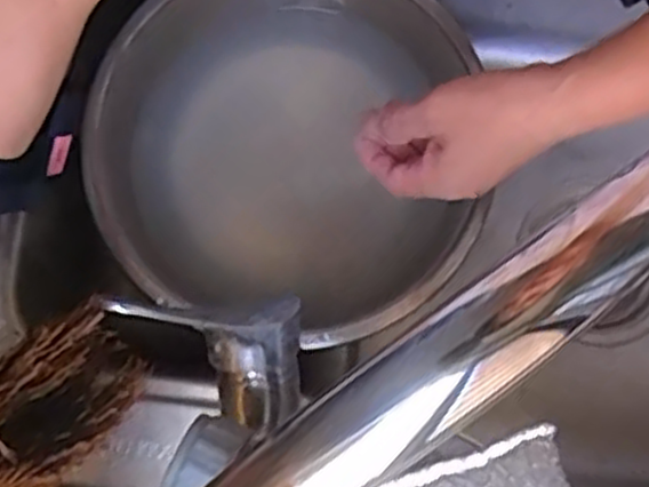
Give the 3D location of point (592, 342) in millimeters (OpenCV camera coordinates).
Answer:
(228, 83, 754)

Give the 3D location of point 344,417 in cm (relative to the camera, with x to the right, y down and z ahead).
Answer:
(0.4, 3.7, 18.9)

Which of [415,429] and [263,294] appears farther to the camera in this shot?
[263,294]

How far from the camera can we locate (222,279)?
0.730 metres

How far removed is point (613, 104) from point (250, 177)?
363mm

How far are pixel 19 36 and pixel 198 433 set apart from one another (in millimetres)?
191

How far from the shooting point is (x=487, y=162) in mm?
463

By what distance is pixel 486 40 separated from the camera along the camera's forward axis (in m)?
0.752

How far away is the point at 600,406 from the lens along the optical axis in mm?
746

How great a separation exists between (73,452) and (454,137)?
25.0 centimetres

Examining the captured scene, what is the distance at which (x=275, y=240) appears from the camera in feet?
2.413

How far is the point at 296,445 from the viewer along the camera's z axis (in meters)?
0.195

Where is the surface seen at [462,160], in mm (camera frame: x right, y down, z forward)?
(73, -45, 464)

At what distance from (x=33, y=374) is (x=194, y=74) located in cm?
33.4

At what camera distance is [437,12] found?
675mm

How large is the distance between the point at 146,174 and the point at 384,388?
0.554 m

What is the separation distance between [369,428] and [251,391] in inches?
9.83

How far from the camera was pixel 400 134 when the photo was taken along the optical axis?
1.595 feet

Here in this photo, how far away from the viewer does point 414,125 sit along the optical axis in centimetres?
47.8
